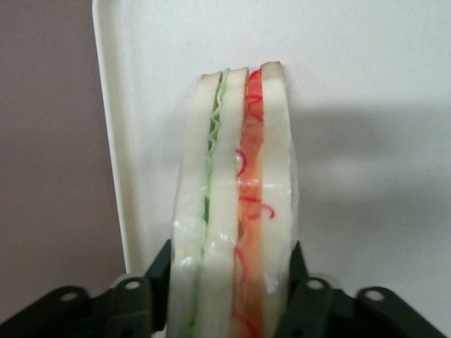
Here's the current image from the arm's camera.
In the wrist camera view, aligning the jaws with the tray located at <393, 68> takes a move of 8.8 centimeters to the right and 9.3 centimeters up.
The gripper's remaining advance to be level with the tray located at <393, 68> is 3.7 centimeters.
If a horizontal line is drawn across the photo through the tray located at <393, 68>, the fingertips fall below it.
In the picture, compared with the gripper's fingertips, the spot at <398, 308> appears lower.
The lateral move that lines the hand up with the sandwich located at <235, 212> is 0.2 centimeters to the right.
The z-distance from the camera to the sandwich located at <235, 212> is 13.3 centimeters.
